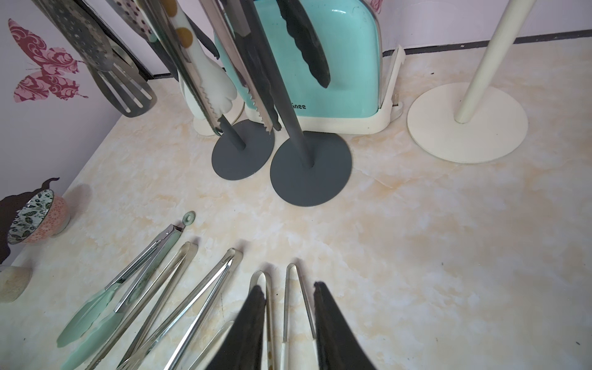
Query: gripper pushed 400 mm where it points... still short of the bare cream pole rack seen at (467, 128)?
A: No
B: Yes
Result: A
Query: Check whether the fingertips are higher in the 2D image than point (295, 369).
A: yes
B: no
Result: A
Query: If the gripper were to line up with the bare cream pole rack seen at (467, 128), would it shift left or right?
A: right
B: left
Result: A
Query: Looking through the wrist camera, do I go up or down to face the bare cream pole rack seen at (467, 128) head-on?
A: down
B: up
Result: B
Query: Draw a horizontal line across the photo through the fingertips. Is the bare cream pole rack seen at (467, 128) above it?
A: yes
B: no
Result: A
